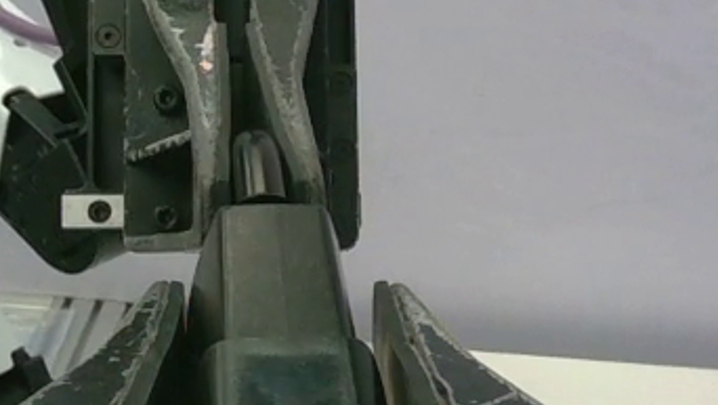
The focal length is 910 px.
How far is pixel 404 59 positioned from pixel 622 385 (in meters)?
0.347

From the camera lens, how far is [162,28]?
195mm

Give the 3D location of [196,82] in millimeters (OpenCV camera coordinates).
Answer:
(-33, -24, 181)

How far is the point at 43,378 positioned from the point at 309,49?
38.9 cm

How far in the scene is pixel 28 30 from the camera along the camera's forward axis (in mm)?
399

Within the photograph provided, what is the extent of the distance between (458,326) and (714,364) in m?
0.255

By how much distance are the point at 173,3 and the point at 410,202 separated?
632mm

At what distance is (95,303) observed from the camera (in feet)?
2.815

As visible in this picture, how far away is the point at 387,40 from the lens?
2.485 feet

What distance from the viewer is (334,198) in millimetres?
233

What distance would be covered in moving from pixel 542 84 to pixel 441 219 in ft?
0.493

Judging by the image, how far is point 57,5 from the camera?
330 millimetres

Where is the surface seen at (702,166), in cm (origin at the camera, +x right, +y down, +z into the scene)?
(29.8, -3.1, 81.4)

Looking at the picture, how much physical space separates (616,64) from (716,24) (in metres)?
0.084

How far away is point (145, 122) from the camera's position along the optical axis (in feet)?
0.723

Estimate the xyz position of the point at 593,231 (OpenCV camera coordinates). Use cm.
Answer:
(21.1, 2.7, 84.2)

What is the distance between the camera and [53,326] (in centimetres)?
81.9

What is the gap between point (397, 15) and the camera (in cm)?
74.8
